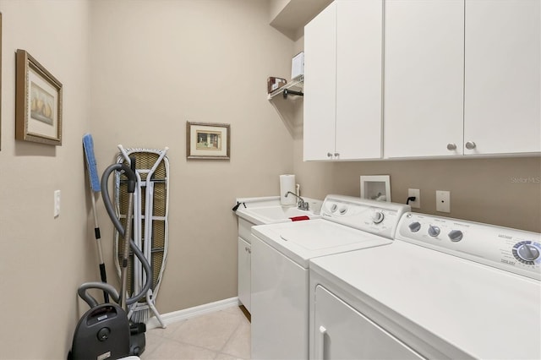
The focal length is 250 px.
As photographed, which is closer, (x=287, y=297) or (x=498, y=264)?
(x=498, y=264)

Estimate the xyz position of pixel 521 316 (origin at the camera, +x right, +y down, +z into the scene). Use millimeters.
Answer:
(664, 362, 660)

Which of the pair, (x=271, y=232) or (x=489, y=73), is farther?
(x=271, y=232)

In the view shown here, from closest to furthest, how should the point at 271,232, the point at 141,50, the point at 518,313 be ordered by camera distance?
the point at 518,313
the point at 271,232
the point at 141,50

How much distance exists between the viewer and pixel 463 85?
3.26 ft

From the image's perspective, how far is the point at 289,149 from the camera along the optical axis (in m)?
2.69

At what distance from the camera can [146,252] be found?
2041 millimetres

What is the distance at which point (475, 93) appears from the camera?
3.14ft

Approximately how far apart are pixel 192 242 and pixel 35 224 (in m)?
1.34

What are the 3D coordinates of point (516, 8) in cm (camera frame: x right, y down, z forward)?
(83, -58, 84)

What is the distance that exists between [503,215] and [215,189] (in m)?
1.98

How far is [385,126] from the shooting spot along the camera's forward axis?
1.33 m

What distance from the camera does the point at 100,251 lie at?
1790mm

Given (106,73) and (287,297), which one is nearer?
(287,297)

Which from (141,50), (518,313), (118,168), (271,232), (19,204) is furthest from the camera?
(141,50)

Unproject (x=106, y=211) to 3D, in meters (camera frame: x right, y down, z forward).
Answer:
(-1.29, 0.25, 1.96)

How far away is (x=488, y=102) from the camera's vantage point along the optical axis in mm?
922

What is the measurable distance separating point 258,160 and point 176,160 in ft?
2.57

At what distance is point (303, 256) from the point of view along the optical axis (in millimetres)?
1074

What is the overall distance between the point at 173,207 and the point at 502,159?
2190 millimetres

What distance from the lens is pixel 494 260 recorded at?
37.3 inches

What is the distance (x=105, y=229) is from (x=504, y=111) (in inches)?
97.2

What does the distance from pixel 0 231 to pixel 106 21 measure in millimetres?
1859
